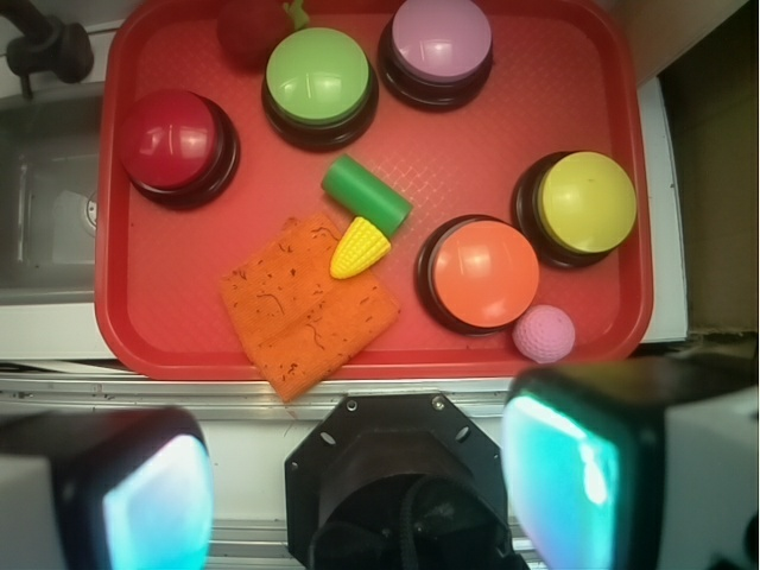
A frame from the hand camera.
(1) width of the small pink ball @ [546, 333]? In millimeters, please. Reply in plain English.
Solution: The width of the small pink ball @ [546, 333] is 40 millimeters.
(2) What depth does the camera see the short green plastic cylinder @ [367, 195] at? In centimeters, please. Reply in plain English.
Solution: Relative to the camera, the short green plastic cylinder @ [367, 195] sits at a depth of 26.4 centimeters.
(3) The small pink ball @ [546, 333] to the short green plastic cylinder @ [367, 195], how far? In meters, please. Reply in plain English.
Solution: Measured in 3D, the distance from the small pink ball @ [546, 333] to the short green plastic cylinder @ [367, 195] is 0.150 meters.
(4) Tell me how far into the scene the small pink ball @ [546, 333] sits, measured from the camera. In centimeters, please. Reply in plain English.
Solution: The depth of the small pink ball @ [546, 333] is 25.5 centimeters.
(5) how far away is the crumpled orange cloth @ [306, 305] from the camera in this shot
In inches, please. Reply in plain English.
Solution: The crumpled orange cloth @ [306, 305] sits 10.6 inches from the camera.
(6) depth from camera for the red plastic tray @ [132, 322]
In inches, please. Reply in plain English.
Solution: From the viewpoint of this photo, the red plastic tray @ [132, 322] is 11.1 inches away.
